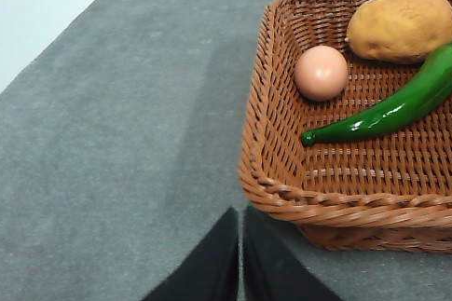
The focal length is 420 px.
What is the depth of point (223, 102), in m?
0.390
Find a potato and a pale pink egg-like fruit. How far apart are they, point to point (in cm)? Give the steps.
Potato: at (402, 24), depth ≈ 35.4 cm
Pale pink egg-like fruit: at (320, 72), depth ≈ 33.1 cm
Offset across the image ≈ 8.4 cm
Depth offset = 35.4 − 33.1 = 2.3 cm
Distance = √(offset across the image² + depth offset²) = √(8.4² + 2.3²) = 8.7 cm
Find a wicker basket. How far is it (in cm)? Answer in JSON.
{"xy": [290, 202], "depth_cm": 19.8}
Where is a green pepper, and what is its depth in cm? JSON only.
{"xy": [392, 104], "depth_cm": 30.2}
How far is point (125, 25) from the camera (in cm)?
57.9
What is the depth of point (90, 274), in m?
0.248
